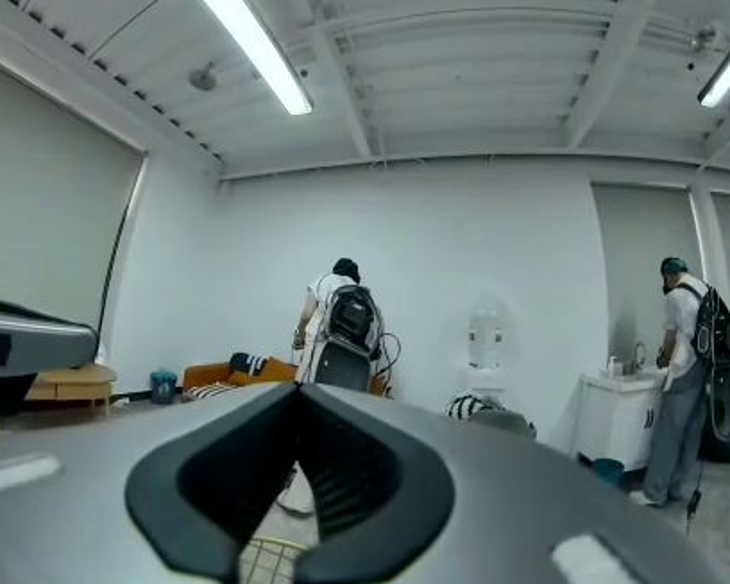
Measured in 3D, the distance from the spot at (95, 38) to the spot at (390, 373) is 3.77 m.
The camera sees the spot at (262, 377) at a depth of 2.51 m.
The spot at (439, 405) and the spot at (262, 377) are 1.64 m apart.
Between the spot at (256, 375) and the spot at (95, 38), the more distant from the lens is the spot at (256, 375).
The depth of the spot at (390, 373) is 2.43 m.
The spot at (179, 208) sits 2.53 m from the camera.
The real-world distance between the spot at (256, 375) and the spot at (161, 77) is approximately 2.98 m.
